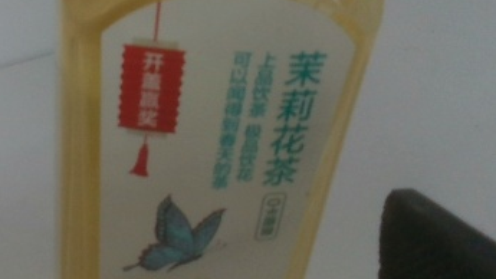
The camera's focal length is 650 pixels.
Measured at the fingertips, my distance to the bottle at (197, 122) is 0.9 in.
